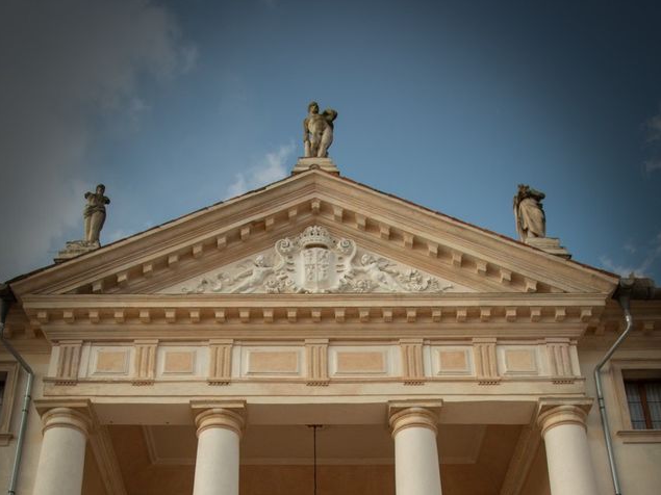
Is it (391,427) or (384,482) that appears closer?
(391,427)

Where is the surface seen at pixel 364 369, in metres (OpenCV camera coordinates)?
(0.67, 2.39, 22.84)

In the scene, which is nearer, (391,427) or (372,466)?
(391,427)

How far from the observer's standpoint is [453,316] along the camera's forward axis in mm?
23235

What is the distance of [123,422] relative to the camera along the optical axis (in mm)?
22904

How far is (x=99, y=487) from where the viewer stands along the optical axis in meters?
24.4

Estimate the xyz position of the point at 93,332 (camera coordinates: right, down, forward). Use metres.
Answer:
(-4.70, 1.68, 23.12)

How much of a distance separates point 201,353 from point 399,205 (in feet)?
16.7

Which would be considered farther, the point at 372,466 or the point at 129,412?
the point at 372,466

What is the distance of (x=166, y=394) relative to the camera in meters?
22.5

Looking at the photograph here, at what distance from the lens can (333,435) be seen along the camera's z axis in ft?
84.7

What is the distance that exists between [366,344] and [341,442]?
12.7 feet

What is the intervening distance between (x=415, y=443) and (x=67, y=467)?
6464mm

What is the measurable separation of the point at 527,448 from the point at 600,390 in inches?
77.8

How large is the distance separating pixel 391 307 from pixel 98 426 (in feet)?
20.4

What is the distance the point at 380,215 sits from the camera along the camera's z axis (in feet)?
79.5

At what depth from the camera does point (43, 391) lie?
22.6 m

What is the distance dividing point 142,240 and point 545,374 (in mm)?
8490

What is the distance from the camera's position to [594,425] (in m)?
22.7

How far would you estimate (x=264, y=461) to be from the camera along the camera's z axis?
2662cm

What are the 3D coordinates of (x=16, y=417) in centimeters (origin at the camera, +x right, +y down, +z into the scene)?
(-614, 332, 2279)
